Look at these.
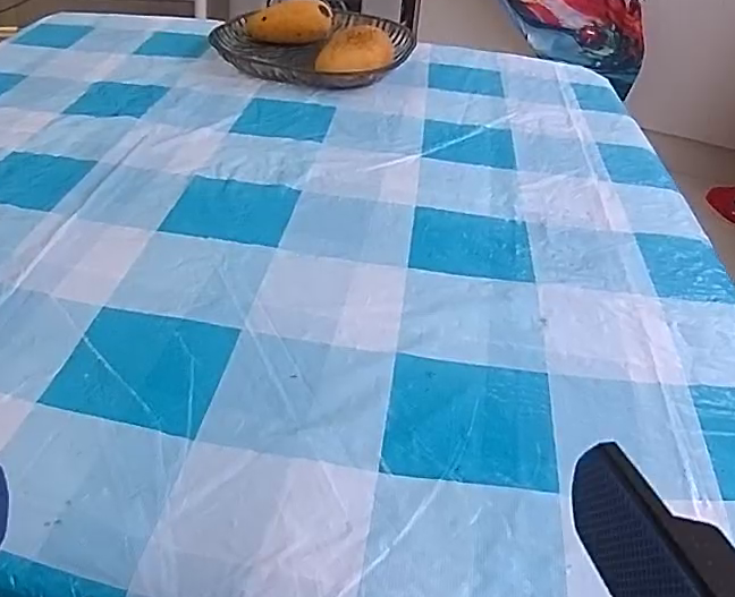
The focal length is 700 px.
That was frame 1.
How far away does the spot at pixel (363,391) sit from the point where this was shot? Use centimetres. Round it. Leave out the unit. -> 23
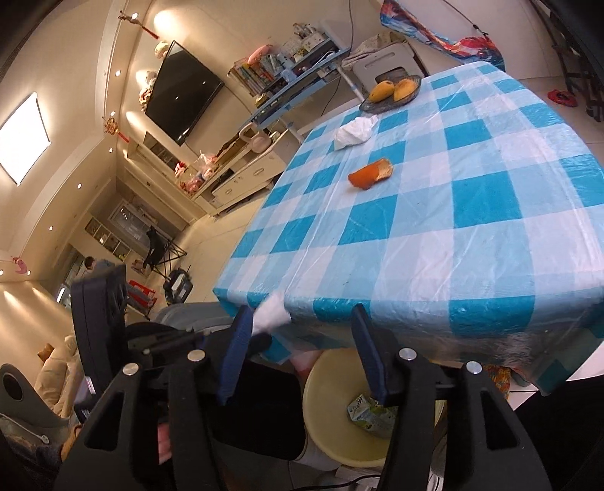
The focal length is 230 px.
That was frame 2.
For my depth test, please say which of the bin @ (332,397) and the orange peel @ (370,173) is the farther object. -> bin
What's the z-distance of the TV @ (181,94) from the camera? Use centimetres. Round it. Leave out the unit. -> 163
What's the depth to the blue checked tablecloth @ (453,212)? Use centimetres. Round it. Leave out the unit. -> 15
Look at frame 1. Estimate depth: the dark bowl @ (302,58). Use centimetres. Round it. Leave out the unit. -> 48
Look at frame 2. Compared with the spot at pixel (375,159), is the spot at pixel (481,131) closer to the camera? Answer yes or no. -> Yes.
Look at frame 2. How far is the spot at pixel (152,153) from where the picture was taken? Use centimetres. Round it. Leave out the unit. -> 278
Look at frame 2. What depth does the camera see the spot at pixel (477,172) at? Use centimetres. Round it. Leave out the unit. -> 15
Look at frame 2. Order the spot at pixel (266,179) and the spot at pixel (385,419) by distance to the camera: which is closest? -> spot at pixel (385,419)
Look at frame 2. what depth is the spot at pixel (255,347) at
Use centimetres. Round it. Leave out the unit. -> 18
